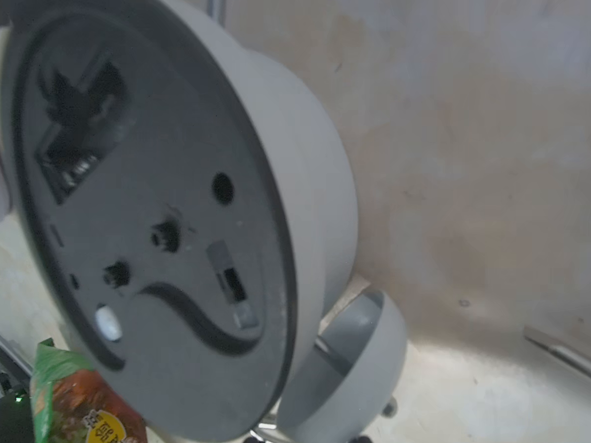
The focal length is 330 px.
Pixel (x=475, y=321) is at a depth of 4 inches.
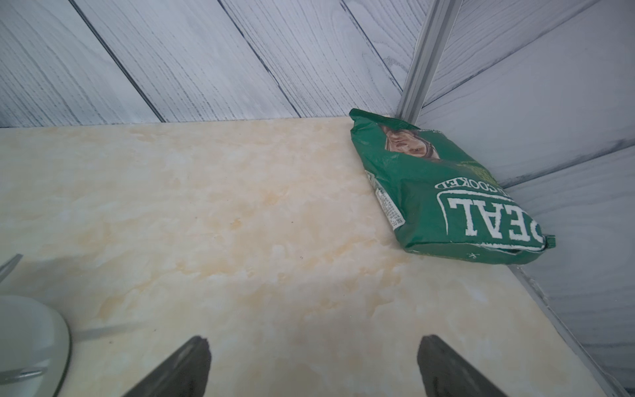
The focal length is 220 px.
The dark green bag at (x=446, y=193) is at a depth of 8 inches.
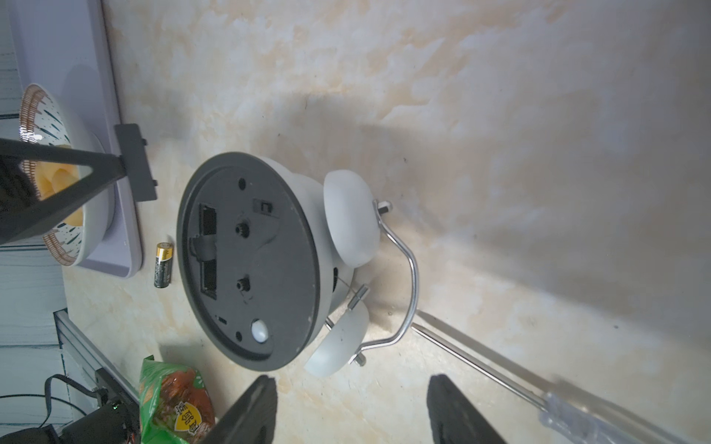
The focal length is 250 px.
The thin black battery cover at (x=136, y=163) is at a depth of 7 inches.
